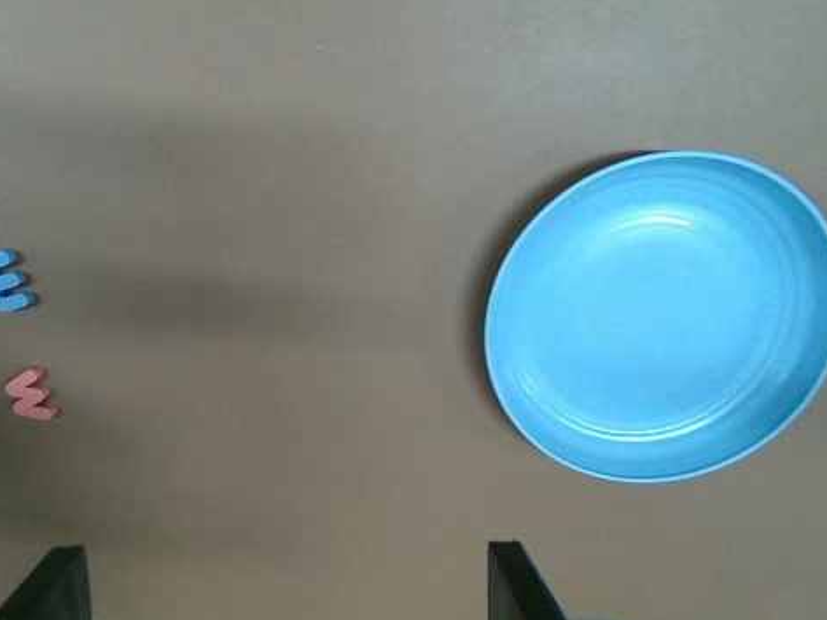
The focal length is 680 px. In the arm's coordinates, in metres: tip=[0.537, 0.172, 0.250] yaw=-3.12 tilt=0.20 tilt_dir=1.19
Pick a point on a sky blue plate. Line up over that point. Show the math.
Sky blue plate: pixel (667, 311)
Where the gripper would land: (345, 281)
Error right in the image ≈ 0.190 m
Error up in the image ≈ -0.015 m
Image right, in the arm's axes = (cos(yaw), sin(yaw)) = (cos(-3.12), sin(-3.12)) = (-1.000, -0.022)
Image up, in the arm's axes = (-sin(yaw), cos(yaw)) = (0.022, -1.000)
Move = error right * image right + error up * image up = 0.190 * (-1.000, -0.022) + (-0.015) * (0.022, -1.000) = (-0.190, 0.011) m
Target = tip + move = (0.537, 0.172) + (-0.190, 0.011) = (0.347, 0.183) m
Distance to move = sqrt((-0.190)^2 + 0.011^2) = 0.190 m
Lined up already (within 0.02 m)? 0.190 >= 0.02, so no
